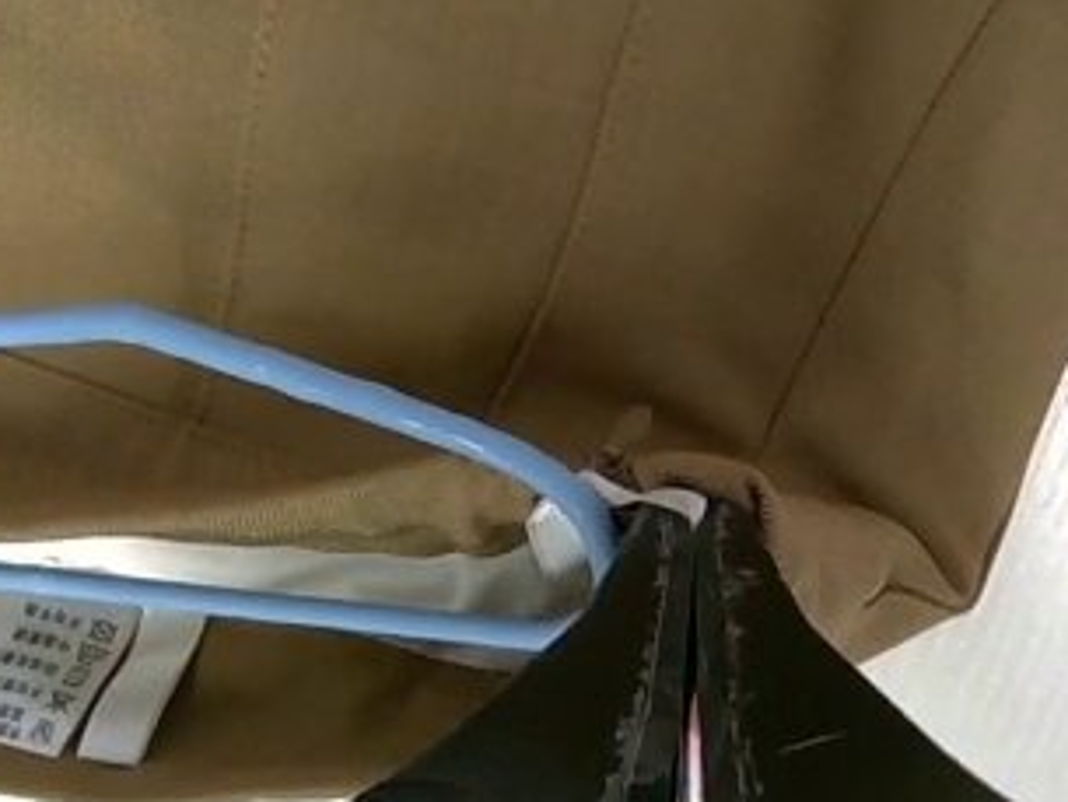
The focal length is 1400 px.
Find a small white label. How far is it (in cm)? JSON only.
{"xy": [22, 674], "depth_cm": 24.4}
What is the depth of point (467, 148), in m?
0.20
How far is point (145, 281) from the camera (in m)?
0.22
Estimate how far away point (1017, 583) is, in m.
0.23
